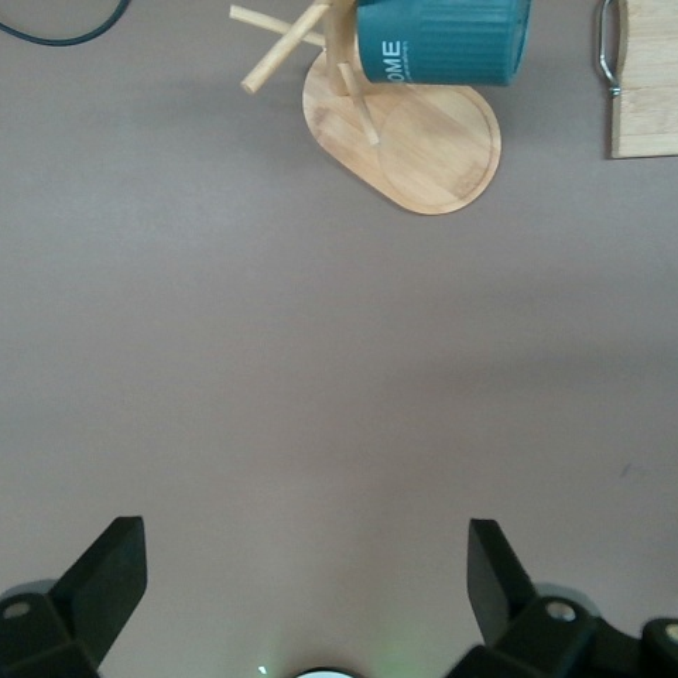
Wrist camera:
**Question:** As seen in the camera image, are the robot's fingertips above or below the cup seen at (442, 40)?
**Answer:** The robot's fingertips appear below the cup seen at (442, 40) in the camera image.

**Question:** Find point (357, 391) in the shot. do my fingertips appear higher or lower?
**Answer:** The fingertips are lower in the shot.

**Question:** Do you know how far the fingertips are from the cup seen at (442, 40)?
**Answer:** 31.2 cm from the fingertips.

